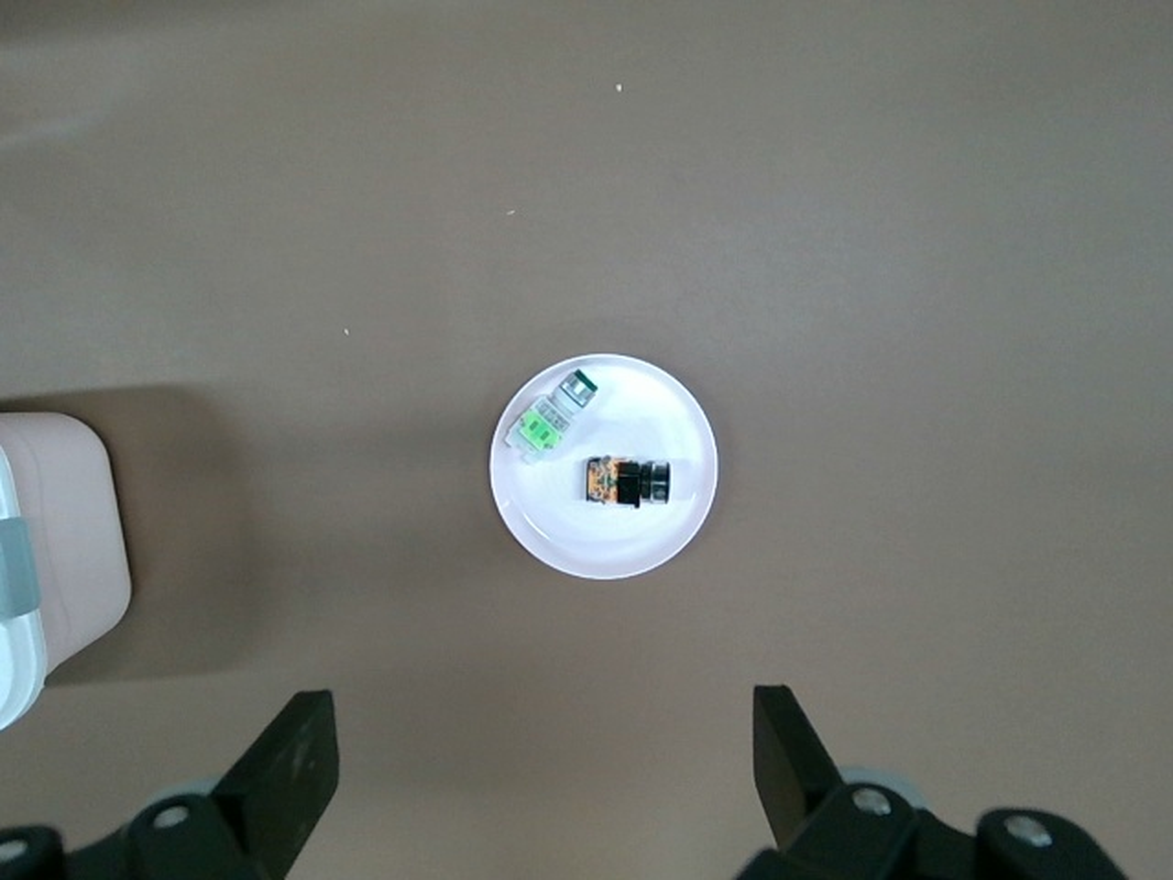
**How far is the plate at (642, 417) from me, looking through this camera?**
0.585 metres.

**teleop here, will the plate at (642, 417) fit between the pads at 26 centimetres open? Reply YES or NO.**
YES

